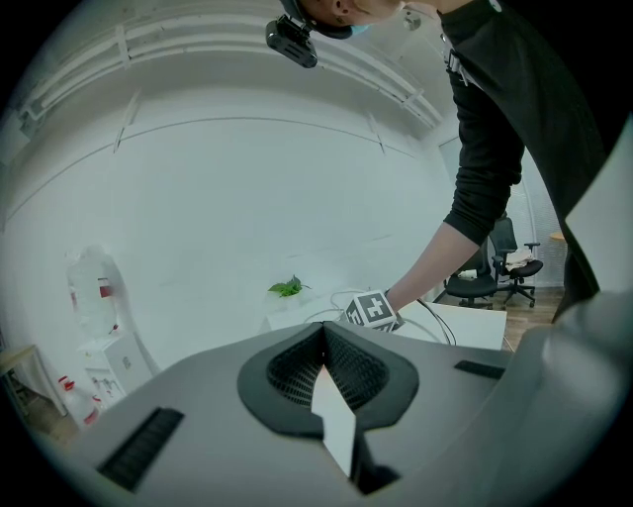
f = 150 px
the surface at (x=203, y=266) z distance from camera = 74.0 cm
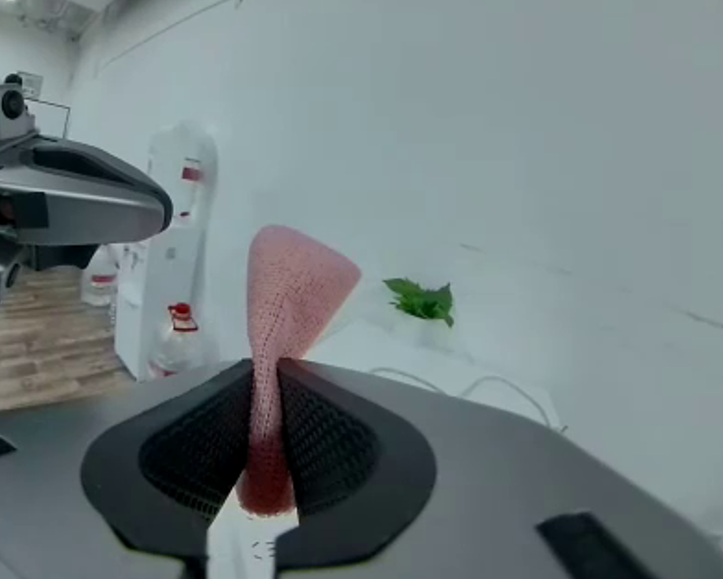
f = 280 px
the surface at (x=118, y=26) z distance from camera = 136.8 cm
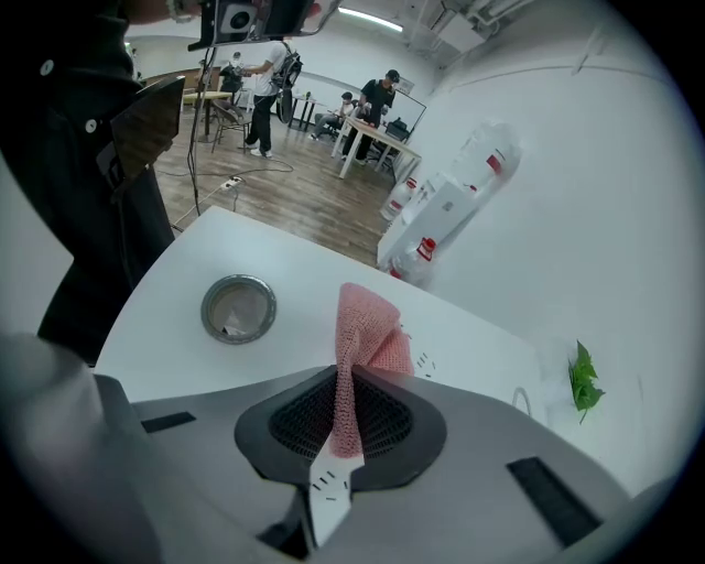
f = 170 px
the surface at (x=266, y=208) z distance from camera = 137.2 cm
